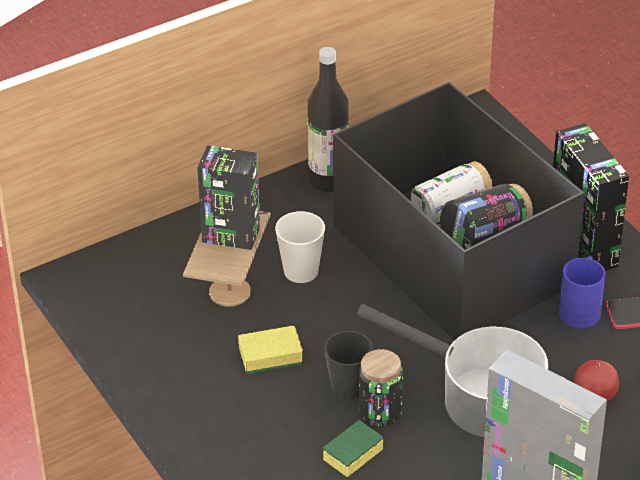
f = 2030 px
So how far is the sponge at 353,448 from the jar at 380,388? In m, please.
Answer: 0.11 m
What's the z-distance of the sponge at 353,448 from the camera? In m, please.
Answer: 3.31 m
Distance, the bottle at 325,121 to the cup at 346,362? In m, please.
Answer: 0.50 m
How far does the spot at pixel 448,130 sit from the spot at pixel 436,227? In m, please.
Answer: 0.40 m
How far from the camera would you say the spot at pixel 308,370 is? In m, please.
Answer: 3.49 m
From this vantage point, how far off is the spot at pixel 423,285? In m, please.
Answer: 3.55 m
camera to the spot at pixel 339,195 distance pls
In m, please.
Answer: 3.69 m
